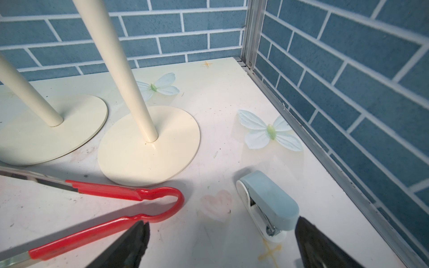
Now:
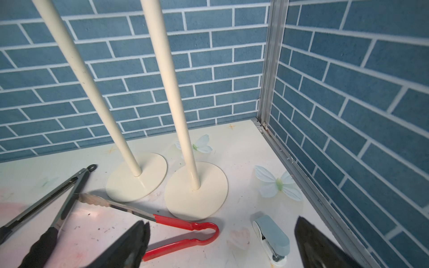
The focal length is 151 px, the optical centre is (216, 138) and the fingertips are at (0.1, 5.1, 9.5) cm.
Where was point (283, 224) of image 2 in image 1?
[279, 182]
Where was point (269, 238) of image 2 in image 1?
[264, 203]
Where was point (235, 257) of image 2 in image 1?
[209, 235]
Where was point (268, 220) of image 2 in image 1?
[260, 178]
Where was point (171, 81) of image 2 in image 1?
out of view
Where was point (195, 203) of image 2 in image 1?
[148, 162]
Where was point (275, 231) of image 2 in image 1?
[273, 193]
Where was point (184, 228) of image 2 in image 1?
[128, 198]
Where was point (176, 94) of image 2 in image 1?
out of view
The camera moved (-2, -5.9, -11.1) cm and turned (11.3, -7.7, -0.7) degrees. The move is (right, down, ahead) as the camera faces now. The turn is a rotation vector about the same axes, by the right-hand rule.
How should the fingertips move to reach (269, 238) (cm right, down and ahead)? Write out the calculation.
In image 1: (264, 203)
Lens distortion: small
With the camera's turn undone = (264, 203) rotated by (-11.3, 7.7, 0.7) degrees = (294, 248)
Parallax in x = 294 - 269 = 25 px
Pixels from centre = 294 - 216 = 78 px
Depth = (focal length · move right - pixels from centre · move ahead) / parallax = (151 · (-2) - 78 · (-11.1)) / 25 = (-302 - (-865.8)) / 25 = 563.8 / 25 = 22.6 cm
Right of the camera ≈ 7.9 cm
Down from the camera ≈ 13.9 cm
Offset = (right, down, depth) - fingertips = (7.9, 13.9, 22.6) - (0.1, 5.1, 9.5) = (7.8, 8.8, 13.1) cm
Between the fingers? no
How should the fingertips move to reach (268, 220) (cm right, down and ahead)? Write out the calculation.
In image 1: (260, 178)
Lens distortion: small
With the camera's turn undone = (260, 178) rotated by (-11.3, 7.7, 0.7) degrees = (287, 216)
Parallax in x = 287 - 268 = 19 px
Pixels from centre = 287 - 216 = 71 px
Depth = (focal length · move right - pixels from centre · move ahead) / parallax = (151 · (-2) - 71 · (-11.1)) / 19 = (-302 - (-788.1)) / 19 = 486.1 / 19 = 25.6 cm
Right of the camera ≈ 8.8 cm
Down from the camera ≈ 13.0 cm
Offset = (right, down, depth) - fingertips = (8.8, 13.0, 25.6) - (0.1, 5.1, 9.5) = (8.7, 7.9, 16.1) cm
Between the fingers? no
